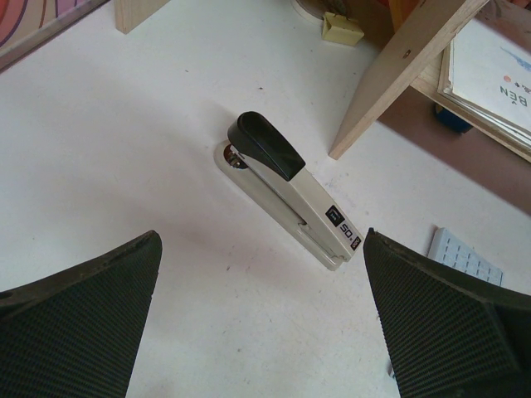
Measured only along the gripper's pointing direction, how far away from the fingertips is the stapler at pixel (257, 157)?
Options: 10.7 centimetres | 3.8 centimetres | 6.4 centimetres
10.7 centimetres
